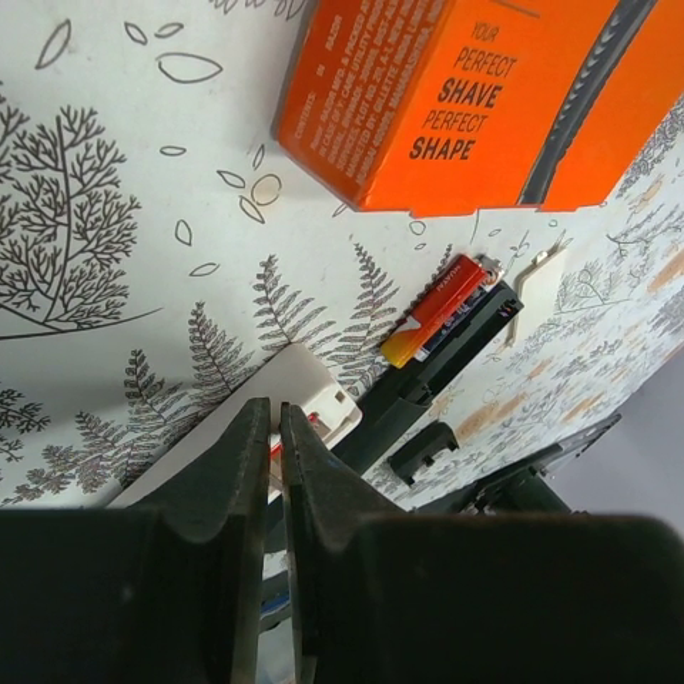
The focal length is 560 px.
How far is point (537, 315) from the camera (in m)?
0.260
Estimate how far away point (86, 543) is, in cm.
3.3
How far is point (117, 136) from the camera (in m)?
0.089
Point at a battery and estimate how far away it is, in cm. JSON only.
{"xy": [459, 281], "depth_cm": 18.0}
